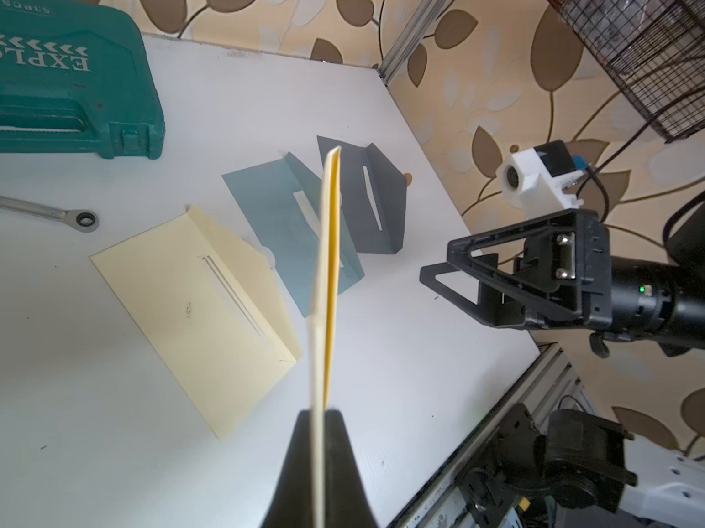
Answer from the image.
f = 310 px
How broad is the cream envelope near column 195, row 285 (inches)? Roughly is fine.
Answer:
~6 in
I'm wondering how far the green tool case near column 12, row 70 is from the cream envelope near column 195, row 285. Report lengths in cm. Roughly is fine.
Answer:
~26 cm
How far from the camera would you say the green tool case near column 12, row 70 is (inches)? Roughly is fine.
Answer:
~12 in
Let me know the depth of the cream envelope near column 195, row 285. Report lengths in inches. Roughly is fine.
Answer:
~14 in
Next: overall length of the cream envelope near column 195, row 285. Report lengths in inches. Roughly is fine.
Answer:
~9 in
